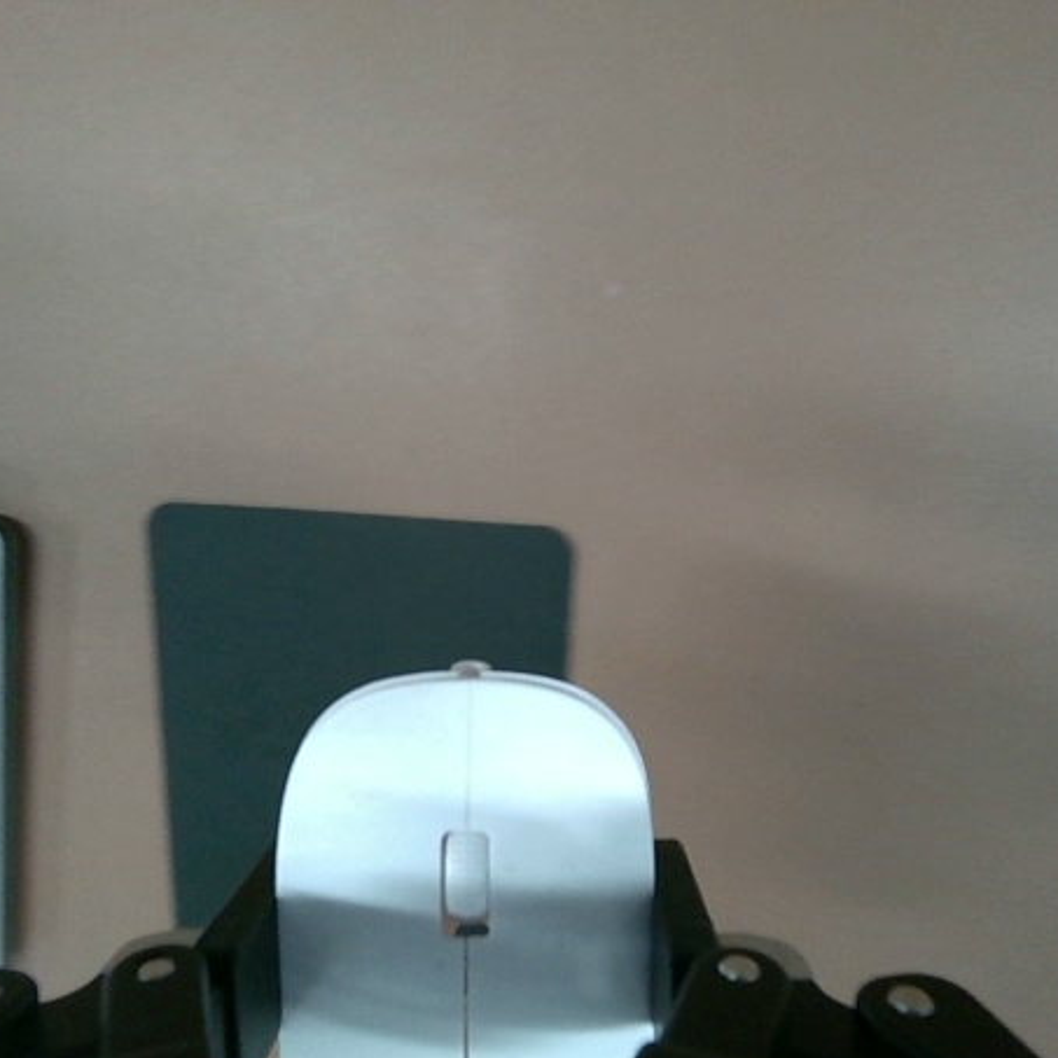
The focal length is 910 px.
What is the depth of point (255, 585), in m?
0.339
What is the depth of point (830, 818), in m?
0.332
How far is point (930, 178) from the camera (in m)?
0.280
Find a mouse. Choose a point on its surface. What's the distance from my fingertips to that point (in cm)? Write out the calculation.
Where the fingertips would meet: at (473, 912), depth ≈ 16.4 cm
Mouse: at (463, 851), depth ≈ 12.6 cm
Forward = object depth - fingertip depth = 12.6 - 16.4 = -3.8 cm
Right of the fingertips ≈ 0.1 cm
Down from the fingertips ≈ -2.3 cm
Straight-line distance = √(forward² + right² + down²) = √((-3.8)² + 0.1² + (-2.3)²) = 4.4 cm
